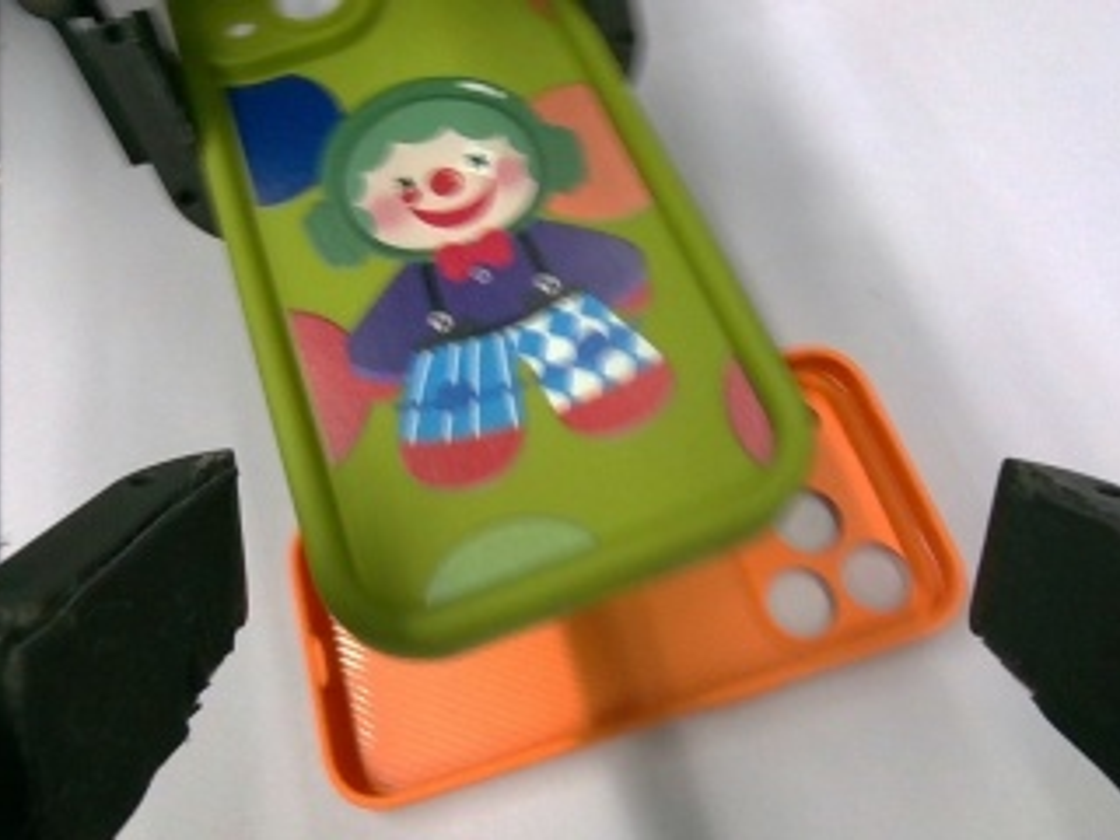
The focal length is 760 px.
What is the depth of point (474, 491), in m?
0.103
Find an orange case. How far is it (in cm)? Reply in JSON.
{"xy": [782, 610], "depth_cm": 18.2}
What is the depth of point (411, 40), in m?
0.132
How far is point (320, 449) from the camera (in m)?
0.106
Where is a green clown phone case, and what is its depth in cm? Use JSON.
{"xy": [540, 411], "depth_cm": 10.6}
